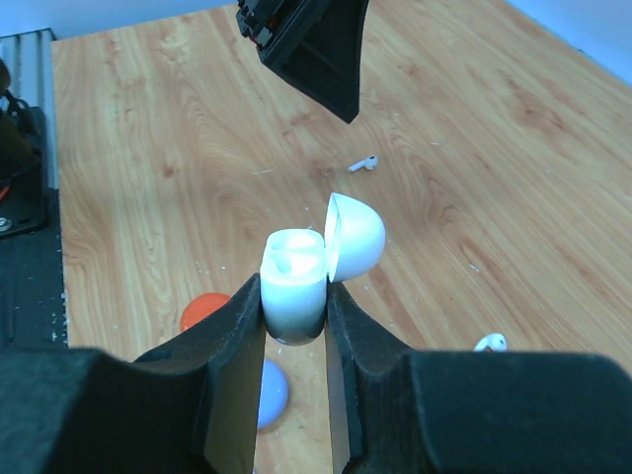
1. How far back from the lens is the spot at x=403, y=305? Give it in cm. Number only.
33.3
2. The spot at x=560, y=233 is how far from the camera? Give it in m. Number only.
0.373
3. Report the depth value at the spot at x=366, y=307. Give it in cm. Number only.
33.2
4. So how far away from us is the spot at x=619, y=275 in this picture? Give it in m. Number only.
0.347
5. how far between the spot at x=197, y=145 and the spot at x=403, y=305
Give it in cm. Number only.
29.4
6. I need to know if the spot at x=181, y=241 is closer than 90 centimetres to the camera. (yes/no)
Yes
